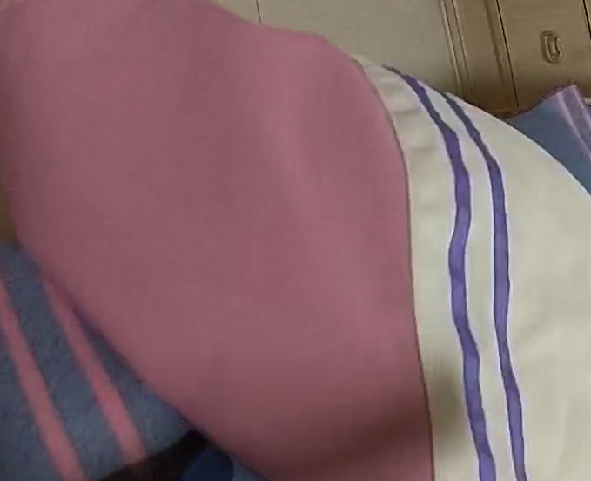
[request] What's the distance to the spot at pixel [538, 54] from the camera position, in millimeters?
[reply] 997 millimeters.
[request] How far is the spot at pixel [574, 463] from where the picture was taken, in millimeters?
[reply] 152 millimeters.
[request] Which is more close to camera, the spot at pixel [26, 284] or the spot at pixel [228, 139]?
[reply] The spot at pixel [26, 284].
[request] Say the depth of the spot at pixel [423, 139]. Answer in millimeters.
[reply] 145 millimeters.
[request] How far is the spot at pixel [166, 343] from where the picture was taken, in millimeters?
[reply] 100 millimeters.
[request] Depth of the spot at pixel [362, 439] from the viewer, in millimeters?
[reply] 111 millimeters.
